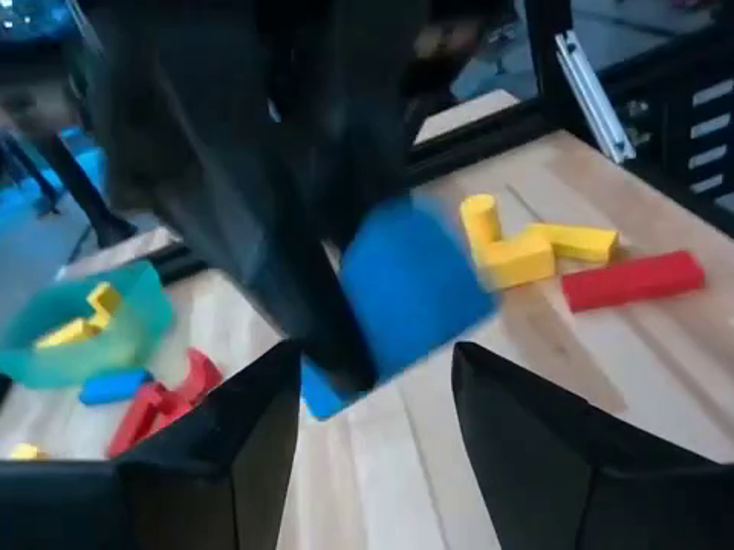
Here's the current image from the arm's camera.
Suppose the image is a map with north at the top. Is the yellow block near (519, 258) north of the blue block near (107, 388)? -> yes
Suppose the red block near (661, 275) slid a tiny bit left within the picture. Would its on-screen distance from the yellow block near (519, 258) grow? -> no
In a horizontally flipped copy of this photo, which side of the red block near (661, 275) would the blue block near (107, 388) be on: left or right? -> right
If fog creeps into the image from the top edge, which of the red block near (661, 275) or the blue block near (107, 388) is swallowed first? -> the red block
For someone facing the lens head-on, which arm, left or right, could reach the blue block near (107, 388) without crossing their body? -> right
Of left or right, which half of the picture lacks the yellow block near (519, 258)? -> left
